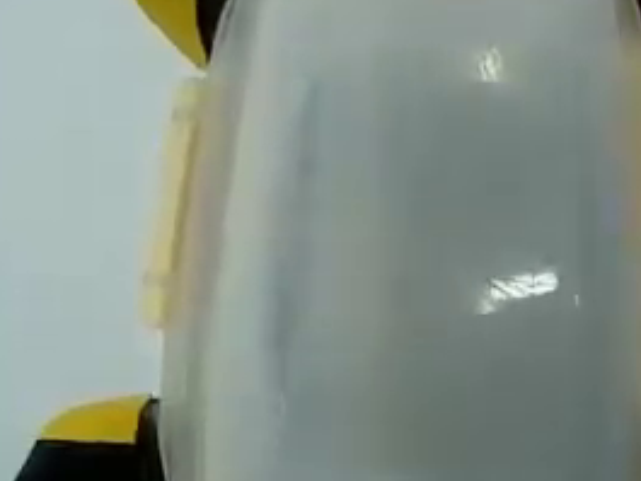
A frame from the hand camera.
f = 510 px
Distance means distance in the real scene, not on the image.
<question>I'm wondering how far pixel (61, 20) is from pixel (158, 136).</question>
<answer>14.2 cm.</answer>
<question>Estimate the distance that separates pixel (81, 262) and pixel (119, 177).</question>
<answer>4.4 cm.</answer>
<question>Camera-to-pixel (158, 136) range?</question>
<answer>22.3 cm.</answer>
